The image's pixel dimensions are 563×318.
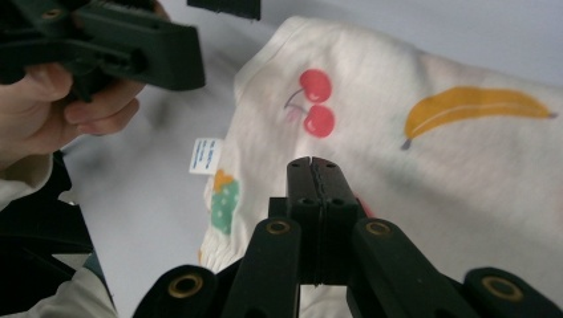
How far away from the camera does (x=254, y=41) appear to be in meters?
0.196

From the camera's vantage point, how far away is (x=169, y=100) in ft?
0.768

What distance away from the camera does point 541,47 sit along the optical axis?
11.1cm

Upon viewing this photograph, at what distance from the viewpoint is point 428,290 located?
5.0 centimetres

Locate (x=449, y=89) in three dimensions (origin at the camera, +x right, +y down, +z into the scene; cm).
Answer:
(6.2, -2.5, 10.5)

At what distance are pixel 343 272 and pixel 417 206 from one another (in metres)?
0.061

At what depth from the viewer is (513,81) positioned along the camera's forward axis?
0.331 ft

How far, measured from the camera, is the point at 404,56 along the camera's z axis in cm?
11.4

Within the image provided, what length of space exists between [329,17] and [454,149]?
110 millimetres

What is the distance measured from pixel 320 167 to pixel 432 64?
0.064 m

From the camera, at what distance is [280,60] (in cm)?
13.6

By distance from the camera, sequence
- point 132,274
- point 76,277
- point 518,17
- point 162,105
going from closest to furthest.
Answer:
point 518,17 → point 132,274 → point 162,105 → point 76,277

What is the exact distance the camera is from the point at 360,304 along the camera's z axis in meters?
0.067

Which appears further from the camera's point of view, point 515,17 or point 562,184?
point 515,17

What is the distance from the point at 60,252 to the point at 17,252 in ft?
0.441

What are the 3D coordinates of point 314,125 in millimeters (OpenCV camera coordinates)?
(15, -16, 134)

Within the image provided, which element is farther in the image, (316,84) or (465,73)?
(316,84)

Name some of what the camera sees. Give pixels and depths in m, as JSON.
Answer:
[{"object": "banana", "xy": [476, 105], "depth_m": 0.100}, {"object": "cloth", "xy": [425, 159], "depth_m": 0.113}, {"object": "small white label", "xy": [205, 154], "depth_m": 0.196}]
